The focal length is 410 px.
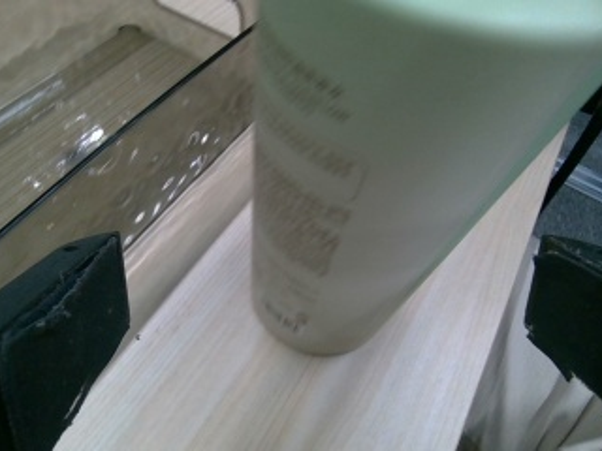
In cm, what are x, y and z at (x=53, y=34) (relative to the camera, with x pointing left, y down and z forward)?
(17.8, -13.8, 28.7)

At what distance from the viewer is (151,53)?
32.5 centimetres

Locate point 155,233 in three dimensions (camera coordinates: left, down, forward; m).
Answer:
(0.087, 0.005, 0.241)

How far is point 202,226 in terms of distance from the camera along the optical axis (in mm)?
247

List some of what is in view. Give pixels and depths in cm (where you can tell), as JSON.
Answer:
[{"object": "bottle", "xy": [360, 141], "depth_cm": 8.6}, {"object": "tray", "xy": [79, 151]}]

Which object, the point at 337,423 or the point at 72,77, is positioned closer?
the point at 337,423

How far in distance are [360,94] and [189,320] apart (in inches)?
6.80

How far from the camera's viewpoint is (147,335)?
20.9cm

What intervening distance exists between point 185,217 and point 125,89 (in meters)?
0.125

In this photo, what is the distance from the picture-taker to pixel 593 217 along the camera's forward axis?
3.831 feet

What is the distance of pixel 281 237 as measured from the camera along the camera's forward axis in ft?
0.438

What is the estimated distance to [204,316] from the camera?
218mm

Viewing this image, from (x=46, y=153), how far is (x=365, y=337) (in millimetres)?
232

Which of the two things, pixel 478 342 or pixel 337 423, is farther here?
pixel 478 342

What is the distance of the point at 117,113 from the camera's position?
287 millimetres

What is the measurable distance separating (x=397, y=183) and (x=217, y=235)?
0.556 feet

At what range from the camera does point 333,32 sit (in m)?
0.071

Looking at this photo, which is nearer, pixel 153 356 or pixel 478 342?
pixel 153 356
